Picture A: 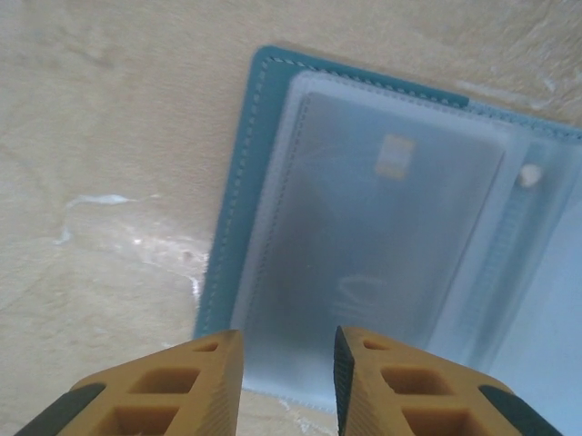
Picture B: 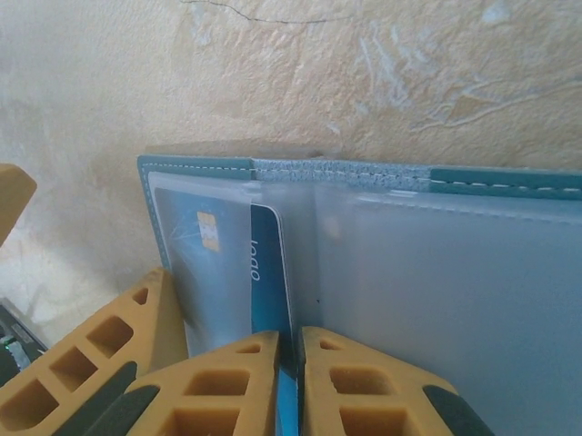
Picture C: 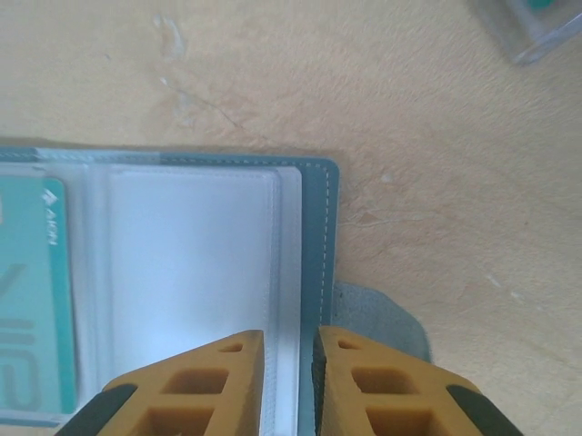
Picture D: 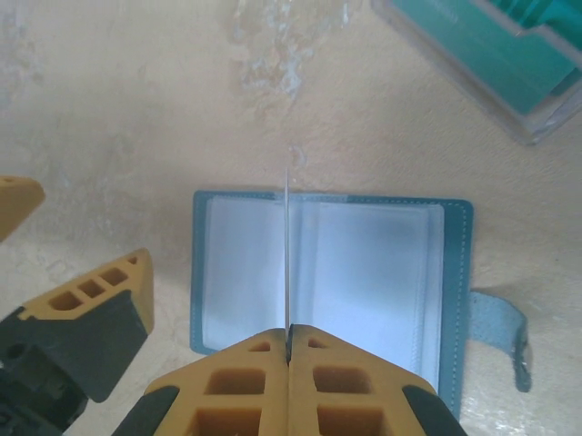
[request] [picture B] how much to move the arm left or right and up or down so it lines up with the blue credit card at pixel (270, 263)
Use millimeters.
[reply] left by 6, then up by 19
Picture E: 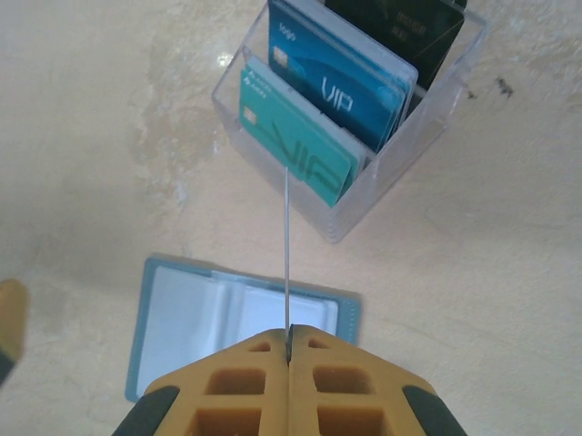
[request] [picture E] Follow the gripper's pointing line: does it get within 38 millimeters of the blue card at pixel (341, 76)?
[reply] No
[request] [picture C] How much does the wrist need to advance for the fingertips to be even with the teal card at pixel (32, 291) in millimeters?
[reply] 30
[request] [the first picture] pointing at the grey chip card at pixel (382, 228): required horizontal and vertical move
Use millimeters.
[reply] right by 25, then up by 24
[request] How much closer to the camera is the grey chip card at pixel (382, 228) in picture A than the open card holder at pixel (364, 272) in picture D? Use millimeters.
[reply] 82
